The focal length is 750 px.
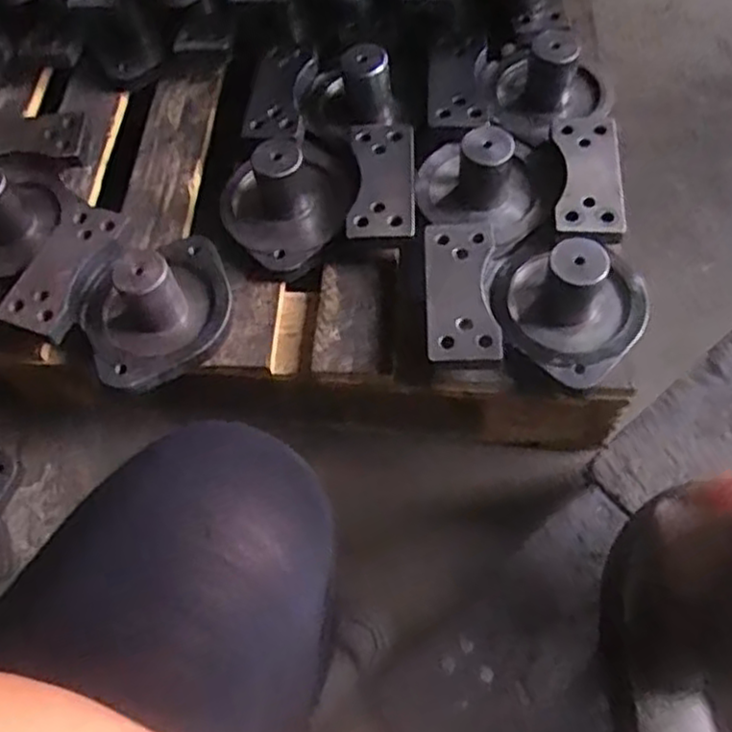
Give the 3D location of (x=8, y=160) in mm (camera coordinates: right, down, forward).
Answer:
(-381, -219, 796)

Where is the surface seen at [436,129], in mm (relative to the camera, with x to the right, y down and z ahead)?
(73, -246, 775)

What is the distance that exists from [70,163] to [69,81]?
0.560 feet

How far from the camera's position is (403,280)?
69.5 cm

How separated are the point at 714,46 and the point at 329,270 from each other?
0.69 meters

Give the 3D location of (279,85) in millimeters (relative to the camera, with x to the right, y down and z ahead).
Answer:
(-94, -301, 804)

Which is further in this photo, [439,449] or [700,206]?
[700,206]

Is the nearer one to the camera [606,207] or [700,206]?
[606,207]

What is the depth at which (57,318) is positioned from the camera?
2.269ft

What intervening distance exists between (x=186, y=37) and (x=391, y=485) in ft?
1.83

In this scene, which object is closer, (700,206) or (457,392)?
(457,392)

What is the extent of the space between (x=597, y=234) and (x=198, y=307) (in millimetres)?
374

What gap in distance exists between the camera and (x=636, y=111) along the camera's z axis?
3.315 ft

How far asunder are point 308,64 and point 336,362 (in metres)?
0.35

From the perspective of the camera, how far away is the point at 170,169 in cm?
83.5

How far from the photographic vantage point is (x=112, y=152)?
896 millimetres

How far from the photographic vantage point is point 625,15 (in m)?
1.11

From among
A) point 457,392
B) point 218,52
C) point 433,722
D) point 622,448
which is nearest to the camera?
point 433,722

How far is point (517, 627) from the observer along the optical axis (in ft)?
1.34

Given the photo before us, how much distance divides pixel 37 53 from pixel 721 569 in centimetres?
94.0

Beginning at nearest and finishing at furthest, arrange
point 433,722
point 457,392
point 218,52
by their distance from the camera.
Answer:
point 433,722
point 457,392
point 218,52

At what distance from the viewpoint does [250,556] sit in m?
0.26

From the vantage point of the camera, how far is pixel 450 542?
757 millimetres
